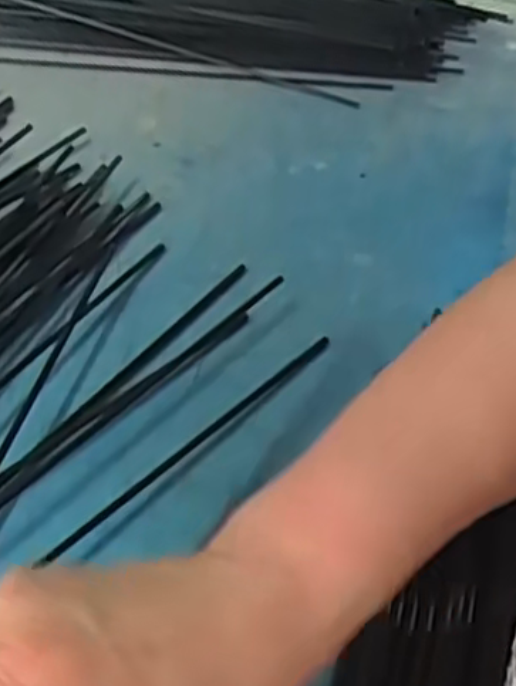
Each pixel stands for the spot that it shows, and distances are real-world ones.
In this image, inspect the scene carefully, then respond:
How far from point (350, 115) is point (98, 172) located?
188mm

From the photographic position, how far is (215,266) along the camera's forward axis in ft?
1.66

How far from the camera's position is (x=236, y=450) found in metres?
0.42

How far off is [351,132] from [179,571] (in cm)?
41.5

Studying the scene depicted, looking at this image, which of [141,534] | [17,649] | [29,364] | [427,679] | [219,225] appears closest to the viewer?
[17,649]

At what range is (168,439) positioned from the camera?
1.389ft

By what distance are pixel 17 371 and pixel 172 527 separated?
0.12 meters

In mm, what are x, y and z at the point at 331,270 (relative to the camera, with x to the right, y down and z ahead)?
(42, -42, 523)

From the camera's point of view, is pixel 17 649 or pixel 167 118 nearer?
pixel 17 649

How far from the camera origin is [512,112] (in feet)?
2.13

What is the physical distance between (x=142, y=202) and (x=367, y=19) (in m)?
0.27

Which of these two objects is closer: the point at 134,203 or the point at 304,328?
the point at 304,328

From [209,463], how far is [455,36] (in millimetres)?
441

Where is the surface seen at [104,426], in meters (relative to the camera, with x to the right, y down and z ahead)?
(-0.072, 0.039, 0.421)

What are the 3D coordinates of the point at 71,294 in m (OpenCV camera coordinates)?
(-0.100, -0.026, 0.480)

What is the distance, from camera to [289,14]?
0.70 metres

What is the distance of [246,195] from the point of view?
56.2cm

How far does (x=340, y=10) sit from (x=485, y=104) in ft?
0.46

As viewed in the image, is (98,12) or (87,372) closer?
(87,372)

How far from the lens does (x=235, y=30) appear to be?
26.69 inches

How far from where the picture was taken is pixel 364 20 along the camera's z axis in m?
0.69

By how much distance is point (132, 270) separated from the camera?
0.50 m

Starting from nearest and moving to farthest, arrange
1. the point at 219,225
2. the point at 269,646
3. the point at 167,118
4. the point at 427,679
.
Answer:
the point at 269,646, the point at 427,679, the point at 219,225, the point at 167,118
